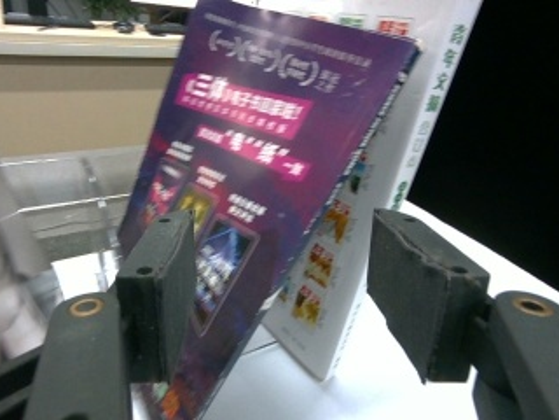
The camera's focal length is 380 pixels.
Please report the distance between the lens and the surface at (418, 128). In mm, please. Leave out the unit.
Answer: 214
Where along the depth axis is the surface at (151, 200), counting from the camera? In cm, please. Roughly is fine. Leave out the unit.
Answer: 30
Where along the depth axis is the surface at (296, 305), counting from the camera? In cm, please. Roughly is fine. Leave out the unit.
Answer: 30
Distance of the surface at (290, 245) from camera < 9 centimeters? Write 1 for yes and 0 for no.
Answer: 0
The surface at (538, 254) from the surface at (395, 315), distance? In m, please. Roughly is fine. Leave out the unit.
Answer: 0.65
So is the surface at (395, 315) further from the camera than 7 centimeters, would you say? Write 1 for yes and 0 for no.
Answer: 1
